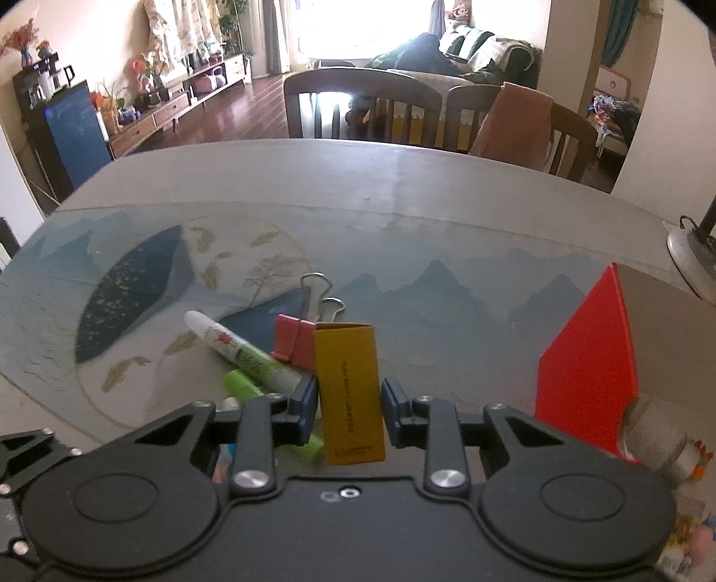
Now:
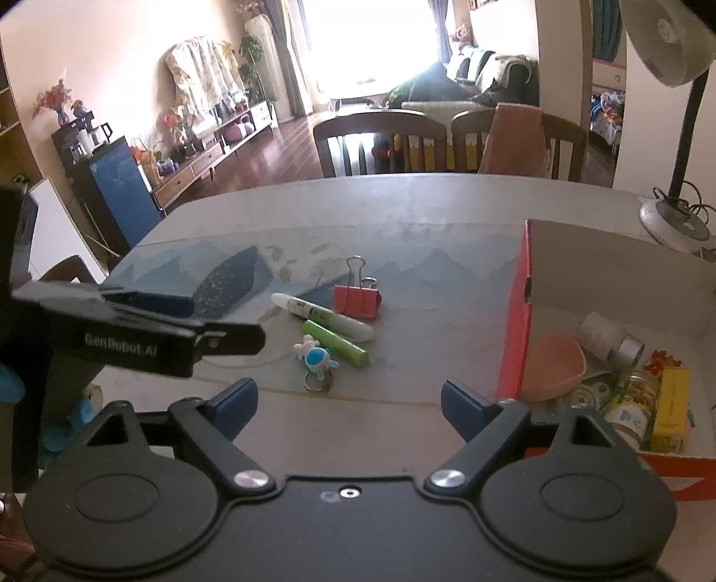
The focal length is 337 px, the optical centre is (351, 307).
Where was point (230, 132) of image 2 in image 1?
[199, 83]
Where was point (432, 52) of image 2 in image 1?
[426, 25]
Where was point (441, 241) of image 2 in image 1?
[441, 249]
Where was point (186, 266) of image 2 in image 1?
[95, 247]
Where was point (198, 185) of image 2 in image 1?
[158, 136]
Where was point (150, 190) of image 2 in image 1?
[106, 139]
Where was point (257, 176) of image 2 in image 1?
[221, 131]
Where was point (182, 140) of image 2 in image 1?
[148, 88]
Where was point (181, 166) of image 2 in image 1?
[143, 115]
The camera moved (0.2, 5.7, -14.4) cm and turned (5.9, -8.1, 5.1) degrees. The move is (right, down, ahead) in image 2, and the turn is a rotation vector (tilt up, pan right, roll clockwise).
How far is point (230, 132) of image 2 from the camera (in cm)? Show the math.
Same point in image 1: (199, 83)
Lens distortion: too large to triangulate
Depth by eye ≈ 319.9 cm
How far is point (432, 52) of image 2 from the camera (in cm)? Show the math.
Same point in image 1: (426, 25)
Lens distortion: too large to triangulate
Depth by eye ≈ 333.7 cm
